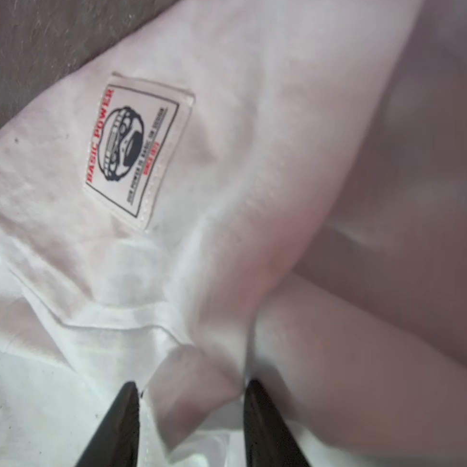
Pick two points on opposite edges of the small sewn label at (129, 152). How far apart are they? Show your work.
True size ≈ 4.3 cm
Edge pixels: (111, 208), (153, 82)
Apparent size = √((153 − 111)² + (208 − 82)²) = 133 px
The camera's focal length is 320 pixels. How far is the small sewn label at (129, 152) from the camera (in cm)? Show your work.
Depth = focal length × true size ÷ apparent size = 320 × 4.3 ÷ 133 = 10.3 cm
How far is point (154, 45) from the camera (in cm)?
10.2
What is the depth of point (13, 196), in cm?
14.9
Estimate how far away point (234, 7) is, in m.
0.08
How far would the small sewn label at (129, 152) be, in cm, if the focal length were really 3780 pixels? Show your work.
Depth = focal length × true size ÷ apparent size = 3780 × 4.3 ÷ 133 = 122.2 cm
